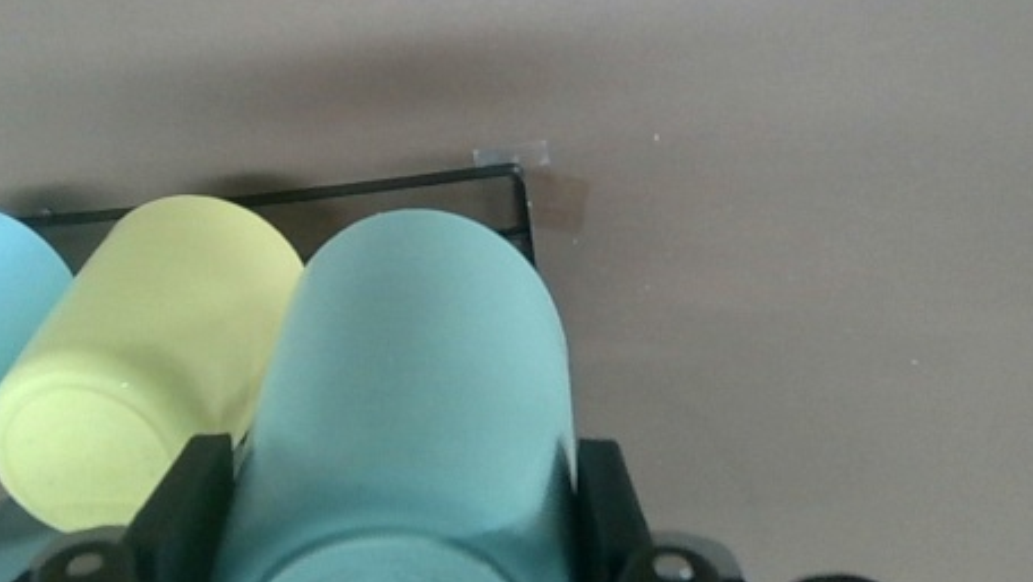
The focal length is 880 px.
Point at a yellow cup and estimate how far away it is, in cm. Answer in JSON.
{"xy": [152, 352], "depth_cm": 21.5}
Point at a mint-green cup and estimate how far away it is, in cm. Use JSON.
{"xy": [395, 565], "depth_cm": 12.6}
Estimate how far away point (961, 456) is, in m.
0.38
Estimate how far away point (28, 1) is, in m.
0.35
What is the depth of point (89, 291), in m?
0.23
